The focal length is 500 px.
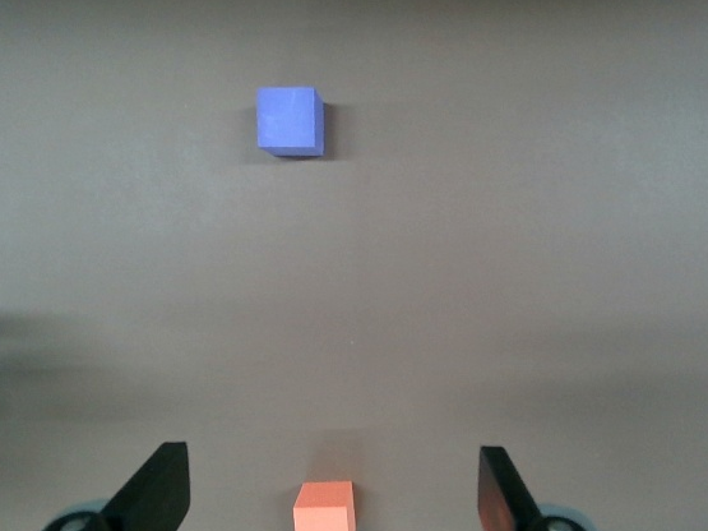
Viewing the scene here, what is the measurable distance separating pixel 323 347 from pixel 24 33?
1.664ft

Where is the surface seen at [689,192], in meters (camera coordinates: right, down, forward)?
(0.378, -0.083, 0.541)

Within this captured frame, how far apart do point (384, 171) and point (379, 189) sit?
0.021 metres

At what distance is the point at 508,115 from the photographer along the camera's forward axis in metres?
0.552

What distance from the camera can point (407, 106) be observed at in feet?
1.839

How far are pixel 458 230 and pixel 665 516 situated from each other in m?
0.426

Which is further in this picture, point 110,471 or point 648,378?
point 110,471

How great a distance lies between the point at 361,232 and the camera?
575 mm

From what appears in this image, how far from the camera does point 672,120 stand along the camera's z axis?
53.7 centimetres

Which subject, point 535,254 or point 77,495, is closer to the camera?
point 535,254

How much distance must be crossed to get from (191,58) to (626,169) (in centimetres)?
51.2

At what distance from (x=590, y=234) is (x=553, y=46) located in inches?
8.40

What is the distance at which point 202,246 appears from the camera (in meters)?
0.592

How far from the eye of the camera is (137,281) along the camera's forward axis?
60.2 cm

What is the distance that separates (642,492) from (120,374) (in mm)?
649

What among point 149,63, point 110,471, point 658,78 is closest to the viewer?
point 658,78

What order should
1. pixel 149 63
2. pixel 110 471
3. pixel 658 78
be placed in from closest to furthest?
1. pixel 658 78
2. pixel 149 63
3. pixel 110 471

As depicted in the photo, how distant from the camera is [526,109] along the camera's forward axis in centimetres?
54.9

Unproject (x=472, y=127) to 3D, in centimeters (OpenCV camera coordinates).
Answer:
(13.4, -15.6, 55.6)

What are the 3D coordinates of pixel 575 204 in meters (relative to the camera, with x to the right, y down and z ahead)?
(0.252, -0.069, 0.552)

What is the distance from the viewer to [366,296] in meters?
0.580

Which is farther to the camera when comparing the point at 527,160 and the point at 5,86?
the point at 5,86

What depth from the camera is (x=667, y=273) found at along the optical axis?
0.549 meters
